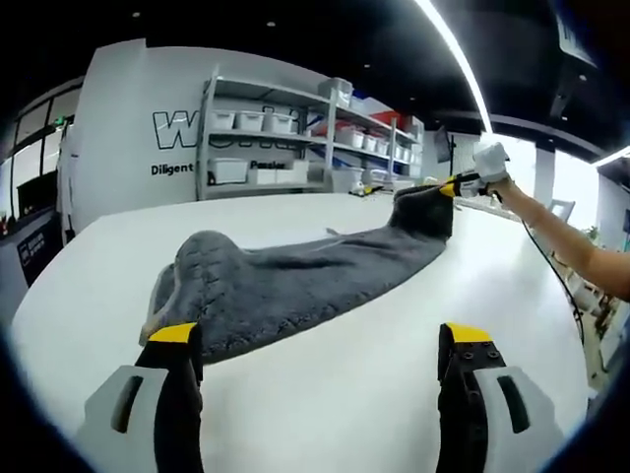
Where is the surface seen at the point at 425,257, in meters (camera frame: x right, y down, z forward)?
(0.193, 0.039, 0.343)

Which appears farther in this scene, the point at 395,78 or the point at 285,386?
the point at 395,78

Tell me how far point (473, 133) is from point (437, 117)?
1.300 metres

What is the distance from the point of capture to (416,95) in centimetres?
317.7

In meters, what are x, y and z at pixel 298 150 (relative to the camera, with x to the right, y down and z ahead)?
(-0.304, -1.284, 2.937)

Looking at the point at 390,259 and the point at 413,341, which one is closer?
the point at 413,341

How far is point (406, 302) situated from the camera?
0.767 ft

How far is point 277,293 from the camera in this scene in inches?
8.55

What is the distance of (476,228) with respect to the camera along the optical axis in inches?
28.03

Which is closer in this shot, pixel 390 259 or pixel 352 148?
pixel 390 259

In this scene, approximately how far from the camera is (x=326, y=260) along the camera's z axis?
0.289 meters

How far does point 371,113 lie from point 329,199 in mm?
3714

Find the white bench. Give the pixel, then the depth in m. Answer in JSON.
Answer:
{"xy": [334, 393], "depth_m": 0.118}

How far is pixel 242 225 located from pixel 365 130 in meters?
3.860

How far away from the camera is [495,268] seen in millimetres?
329

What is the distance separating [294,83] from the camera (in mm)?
2509

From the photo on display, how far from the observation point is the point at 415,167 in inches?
169.78

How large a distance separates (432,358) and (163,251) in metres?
0.428

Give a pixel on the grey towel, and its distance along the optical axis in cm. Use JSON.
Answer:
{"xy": [295, 281], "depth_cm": 24.4}
